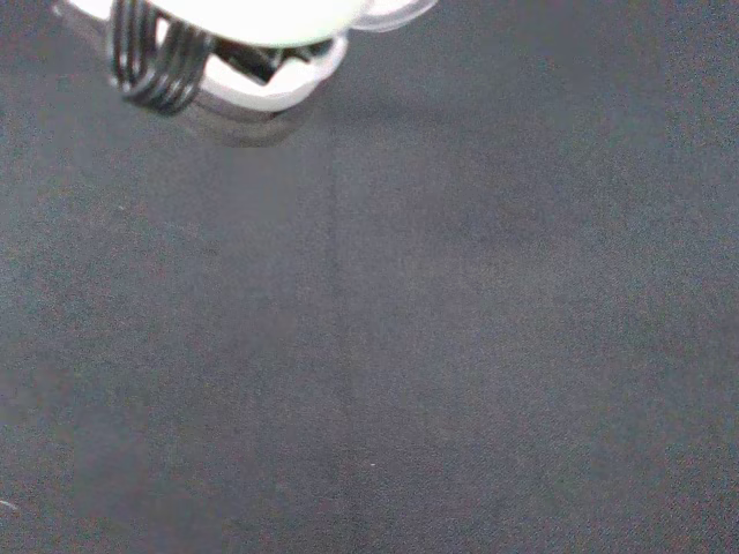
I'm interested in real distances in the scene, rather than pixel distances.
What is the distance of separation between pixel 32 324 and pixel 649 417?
20.5 centimetres

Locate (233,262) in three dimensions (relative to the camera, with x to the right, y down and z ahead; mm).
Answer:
(-50, -6, 255)

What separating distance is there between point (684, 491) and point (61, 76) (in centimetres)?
28.7

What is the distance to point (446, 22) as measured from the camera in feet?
1.143

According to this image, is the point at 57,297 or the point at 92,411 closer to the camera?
the point at 92,411

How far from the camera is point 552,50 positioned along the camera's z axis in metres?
0.343

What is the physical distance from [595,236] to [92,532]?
7.98 inches

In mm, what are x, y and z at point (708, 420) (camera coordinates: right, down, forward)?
(111, 47, 235)

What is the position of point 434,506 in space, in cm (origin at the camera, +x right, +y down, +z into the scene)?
(1.9, 6.8, 21.2)

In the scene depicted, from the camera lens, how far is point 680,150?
1.014ft

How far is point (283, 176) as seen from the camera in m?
0.281

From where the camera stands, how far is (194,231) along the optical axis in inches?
10.31

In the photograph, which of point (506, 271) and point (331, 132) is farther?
point (331, 132)

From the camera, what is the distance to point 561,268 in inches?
10.48

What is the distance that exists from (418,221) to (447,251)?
17mm

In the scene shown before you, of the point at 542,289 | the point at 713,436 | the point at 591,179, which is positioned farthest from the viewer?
the point at 591,179

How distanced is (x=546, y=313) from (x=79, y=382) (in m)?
0.159

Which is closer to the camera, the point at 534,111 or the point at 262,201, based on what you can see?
the point at 262,201

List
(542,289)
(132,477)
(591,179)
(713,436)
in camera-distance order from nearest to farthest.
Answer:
(132,477) < (713,436) < (542,289) < (591,179)

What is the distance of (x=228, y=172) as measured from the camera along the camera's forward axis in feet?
0.917

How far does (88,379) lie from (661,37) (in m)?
0.309

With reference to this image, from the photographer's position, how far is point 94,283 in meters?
0.246

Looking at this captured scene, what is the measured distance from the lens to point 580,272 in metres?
0.266
